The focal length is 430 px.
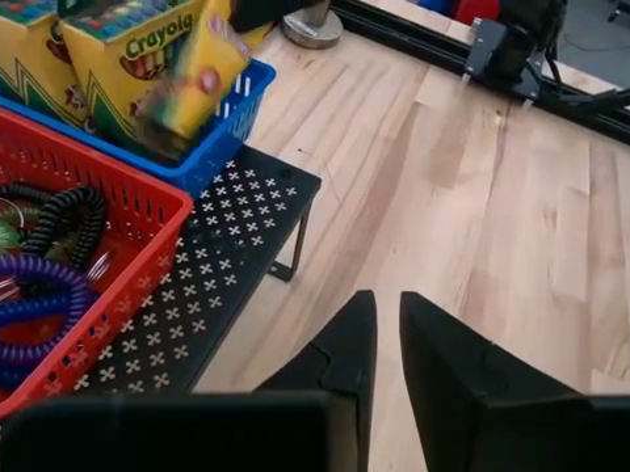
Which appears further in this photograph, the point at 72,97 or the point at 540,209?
the point at 540,209

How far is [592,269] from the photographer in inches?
18.76

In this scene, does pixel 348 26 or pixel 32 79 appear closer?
pixel 32 79

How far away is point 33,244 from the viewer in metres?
0.206

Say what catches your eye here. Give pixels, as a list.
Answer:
- black mesh rack [217,262]

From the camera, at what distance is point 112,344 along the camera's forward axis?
0.220 meters

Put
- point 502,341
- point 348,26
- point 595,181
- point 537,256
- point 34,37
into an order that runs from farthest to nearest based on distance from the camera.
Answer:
1. point 348,26
2. point 595,181
3. point 537,256
4. point 502,341
5. point 34,37

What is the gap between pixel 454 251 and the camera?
46.2 centimetres

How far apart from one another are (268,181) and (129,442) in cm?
26.9

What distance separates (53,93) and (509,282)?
43.0cm

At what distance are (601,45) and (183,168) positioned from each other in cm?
362.7

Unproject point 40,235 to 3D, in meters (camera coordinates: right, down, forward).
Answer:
(-0.128, 0.000, 0.208)

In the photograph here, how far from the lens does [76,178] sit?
0.759ft

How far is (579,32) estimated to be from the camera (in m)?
2.911

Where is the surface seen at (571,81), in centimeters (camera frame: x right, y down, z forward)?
(45.5, -27.4, 71.5)

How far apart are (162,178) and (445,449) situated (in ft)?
0.619

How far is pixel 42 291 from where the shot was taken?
0.208 metres

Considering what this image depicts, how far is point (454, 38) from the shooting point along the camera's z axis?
28.20 inches
